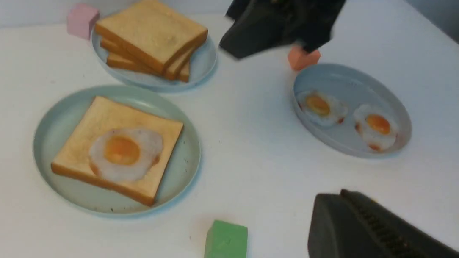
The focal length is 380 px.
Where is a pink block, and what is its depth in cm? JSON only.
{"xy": [83, 15], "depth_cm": 55.6}
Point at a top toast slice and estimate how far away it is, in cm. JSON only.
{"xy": [149, 29], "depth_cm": 54.2}
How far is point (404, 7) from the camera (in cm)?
89.9
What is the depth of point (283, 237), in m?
0.441
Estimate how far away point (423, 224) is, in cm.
49.3
